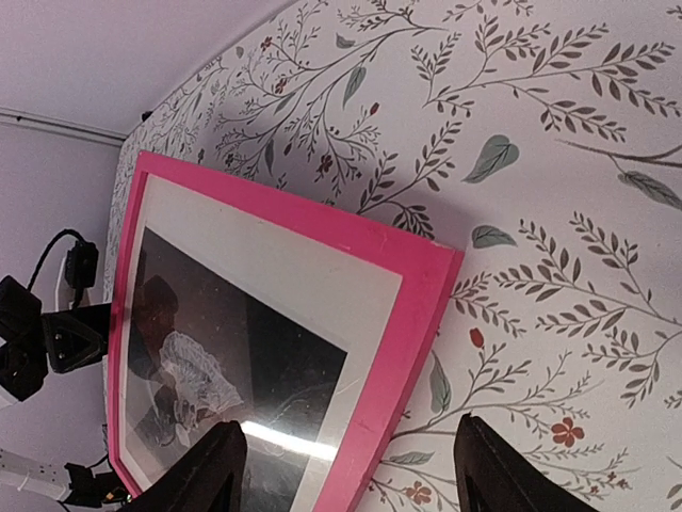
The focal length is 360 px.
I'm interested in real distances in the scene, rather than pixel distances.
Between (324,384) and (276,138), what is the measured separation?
0.641 feet

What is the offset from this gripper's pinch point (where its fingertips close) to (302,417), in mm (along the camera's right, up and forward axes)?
(-26, -47, 113)

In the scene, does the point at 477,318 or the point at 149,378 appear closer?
the point at 477,318

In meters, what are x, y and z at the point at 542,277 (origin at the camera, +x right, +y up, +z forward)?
(0.089, -0.011, 0.145)

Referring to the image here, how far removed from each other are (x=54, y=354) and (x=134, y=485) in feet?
0.739

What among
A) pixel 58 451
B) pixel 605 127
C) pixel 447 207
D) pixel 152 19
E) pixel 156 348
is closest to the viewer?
pixel 605 127

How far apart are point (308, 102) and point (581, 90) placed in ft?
0.634

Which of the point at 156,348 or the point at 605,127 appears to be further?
the point at 156,348

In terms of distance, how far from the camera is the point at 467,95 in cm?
17.6

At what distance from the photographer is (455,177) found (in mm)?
178

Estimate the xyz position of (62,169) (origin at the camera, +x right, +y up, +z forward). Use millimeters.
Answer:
(-665, 201, 668)

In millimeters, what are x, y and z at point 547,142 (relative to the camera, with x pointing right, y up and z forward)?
(95, 52, 146)

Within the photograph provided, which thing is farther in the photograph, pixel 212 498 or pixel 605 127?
pixel 605 127

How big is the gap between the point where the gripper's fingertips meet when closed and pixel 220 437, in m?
0.035

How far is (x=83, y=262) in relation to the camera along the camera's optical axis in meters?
0.351

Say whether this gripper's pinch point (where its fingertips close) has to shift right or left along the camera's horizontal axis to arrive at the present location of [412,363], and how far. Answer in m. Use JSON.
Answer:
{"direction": "right", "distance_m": 0.032}

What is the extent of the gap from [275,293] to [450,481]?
15.1 centimetres

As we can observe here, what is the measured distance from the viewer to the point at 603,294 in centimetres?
12.5

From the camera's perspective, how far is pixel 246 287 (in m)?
0.240

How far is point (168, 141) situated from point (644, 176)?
0.542 m

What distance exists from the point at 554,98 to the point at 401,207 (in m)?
0.101

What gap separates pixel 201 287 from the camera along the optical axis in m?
0.272

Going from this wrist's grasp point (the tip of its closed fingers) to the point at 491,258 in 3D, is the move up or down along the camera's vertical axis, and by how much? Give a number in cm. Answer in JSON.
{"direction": "up", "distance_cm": 5.0}

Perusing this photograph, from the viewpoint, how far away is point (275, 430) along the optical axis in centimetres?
22.0

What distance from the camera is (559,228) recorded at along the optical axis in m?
0.141

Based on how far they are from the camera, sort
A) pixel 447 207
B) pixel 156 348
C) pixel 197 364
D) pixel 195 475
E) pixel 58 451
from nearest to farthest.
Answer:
pixel 195 475 < pixel 447 207 < pixel 197 364 < pixel 156 348 < pixel 58 451

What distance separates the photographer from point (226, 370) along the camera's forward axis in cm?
25.1
